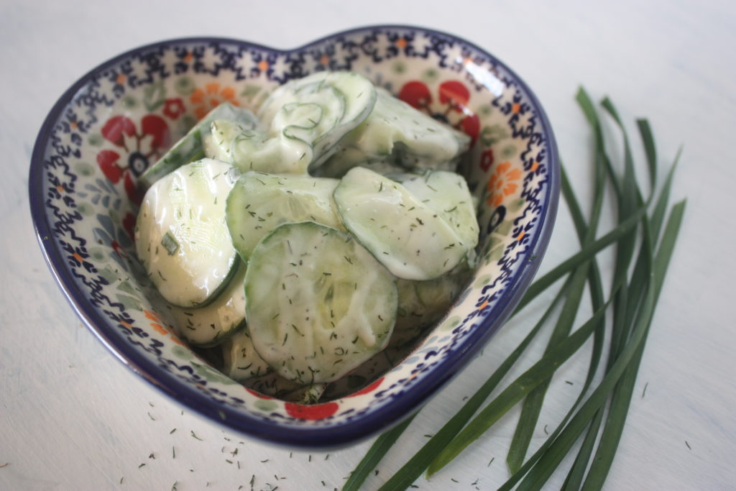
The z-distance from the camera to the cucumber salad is 218mm.
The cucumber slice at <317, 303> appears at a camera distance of 220mm.
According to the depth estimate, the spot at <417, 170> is 259mm from the camera.
